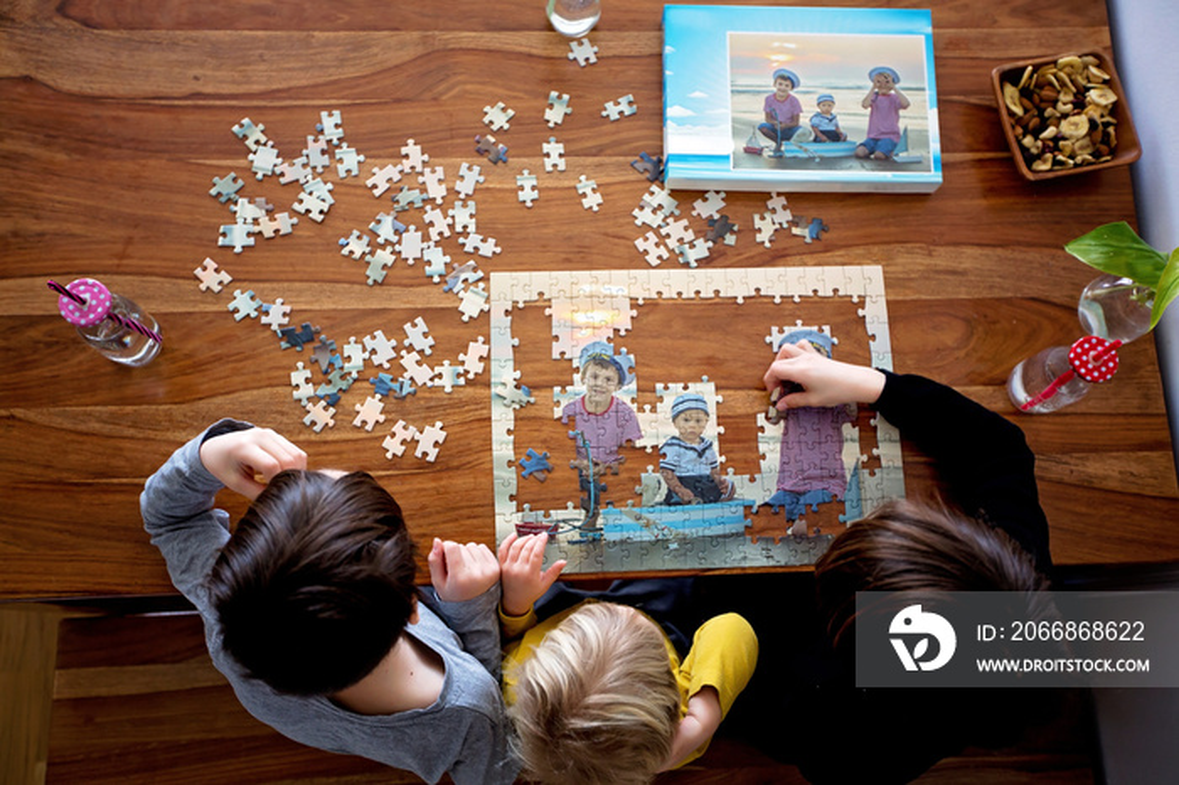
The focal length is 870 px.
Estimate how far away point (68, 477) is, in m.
0.952
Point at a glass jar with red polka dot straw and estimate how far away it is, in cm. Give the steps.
Pixel: (1061, 374)
Edges: (1011, 398), (1120, 344)
Apparent size = sqrt((1120 - 1011)^2 + (398 - 344)^2) = 122 px
Real size: about 13.5 cm
Distance from the camera = focal length * real size / apparent size = 870 * 13.5 / 122 = 96.3 cm
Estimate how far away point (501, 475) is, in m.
0.963
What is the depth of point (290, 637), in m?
0.716
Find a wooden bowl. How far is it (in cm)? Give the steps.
Pixel: (1117, 112)
Edges: (991, 83), (1141, 147)
Apparent size = sqrt((1141 - 991)^2 + (147 - 83)^2) = 163 px
Real size: about 19.1 cm
Distance from the camera = focal length * real size / apparent size = 870 * 19.1 / 163 = 101.9 cm
